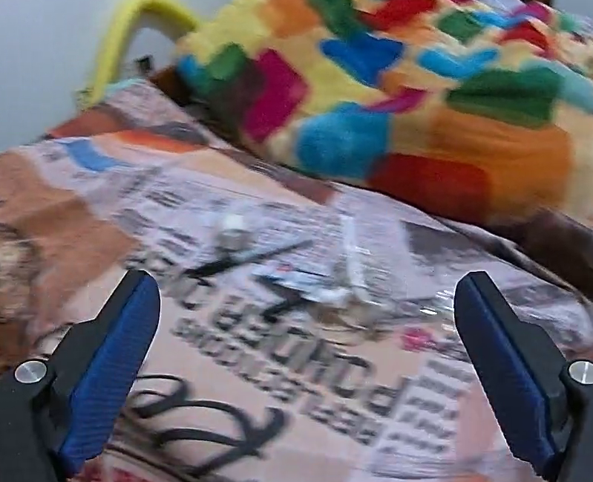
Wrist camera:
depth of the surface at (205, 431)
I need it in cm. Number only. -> 34.7
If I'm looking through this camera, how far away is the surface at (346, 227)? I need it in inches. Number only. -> 19.8
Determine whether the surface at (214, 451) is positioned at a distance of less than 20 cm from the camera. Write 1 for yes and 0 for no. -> 0
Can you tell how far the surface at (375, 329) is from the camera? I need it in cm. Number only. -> 40.6
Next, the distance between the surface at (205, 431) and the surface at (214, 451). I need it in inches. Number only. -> 0.8
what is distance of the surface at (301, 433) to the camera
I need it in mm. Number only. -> 341
